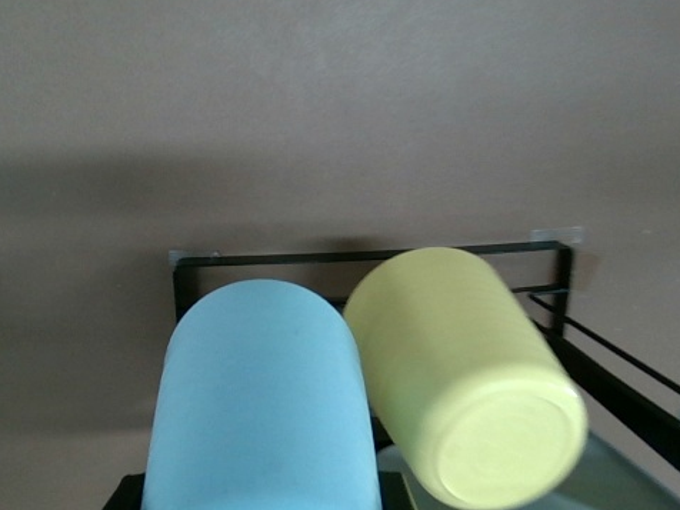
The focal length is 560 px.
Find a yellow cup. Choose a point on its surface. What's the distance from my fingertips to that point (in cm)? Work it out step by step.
Where the fingertips would meet: at (265, 497), depth ≈ 16.4 cm
Yellow cup: at (485, 416), depth ≈ 18.0 cm
Forward = object depth - fingertip depth = 18.0 - 16.4 = 1.6 cm
Right of the fingertips ≈ 7.1 cm
Down from the fingertips ≈ -2.0 cm
Straight-line distance = √(forward² + right² + down²) = √(1.6² + 7.1² + (-2.0)²) = 7.5 cm
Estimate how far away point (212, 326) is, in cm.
16.8
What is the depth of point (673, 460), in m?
0.224
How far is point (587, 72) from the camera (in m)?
0.299
